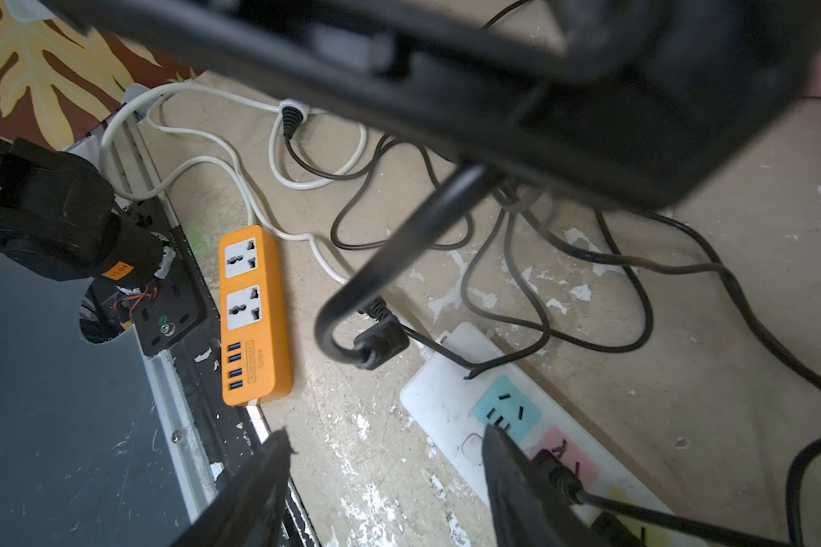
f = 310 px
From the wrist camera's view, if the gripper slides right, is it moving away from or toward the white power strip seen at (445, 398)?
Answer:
Toward
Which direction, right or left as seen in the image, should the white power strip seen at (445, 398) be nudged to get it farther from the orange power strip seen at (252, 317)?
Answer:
Right
